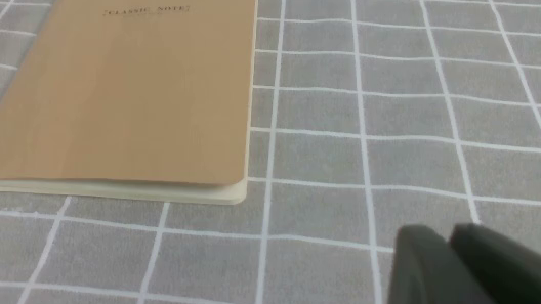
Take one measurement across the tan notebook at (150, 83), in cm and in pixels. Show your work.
Actual span ≈ 13.6 cm
Edge pixels: (16, 76), (250, 89)
Span in pixels = √((250 - 16)² + (89 - 76)²) = 234 px
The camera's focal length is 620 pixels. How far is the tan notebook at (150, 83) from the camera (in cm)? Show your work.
Distance = focal length × actual span / span in pixels = 620 × 13.6 / 234 = 36.0 cm
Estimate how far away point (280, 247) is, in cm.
27.3
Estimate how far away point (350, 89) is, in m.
0.356
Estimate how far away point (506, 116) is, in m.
0.336
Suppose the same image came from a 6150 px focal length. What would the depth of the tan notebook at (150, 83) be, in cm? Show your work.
Distance = focal length × actual span / span in pixels = 6150 × 13.6 / 234 = 357.4 cm
